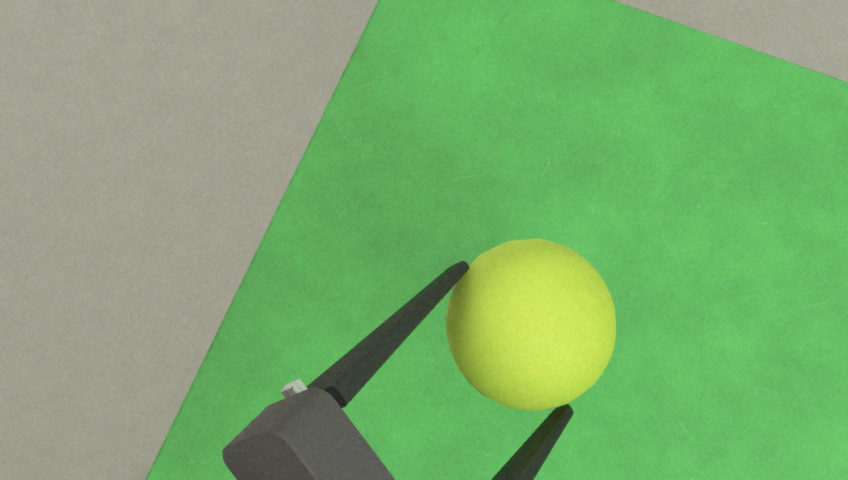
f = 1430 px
In the real scene, the spot at pixel (517, 417) and the spot at pixel (112, 237) are separated by 1.038 meters, point to point.
Measured from the camera, the spot at pixel (277, 434) is 0.547 meters away.
Of the spot at pixel (525, 451) and the spot at pixel (112, 237), nearest the camera position is the spot at pixel (525, 451).
The z-distance from the camera to the spot at pixel (517, 417) is 0.783 meters.
The depth gap between the spot at pixel (310, 360) and the farther spot at pixel (219, 152) is 0.970 meters.
The z-distance from the camera to the spot at pixel (507, 298) is 0.636 meters.
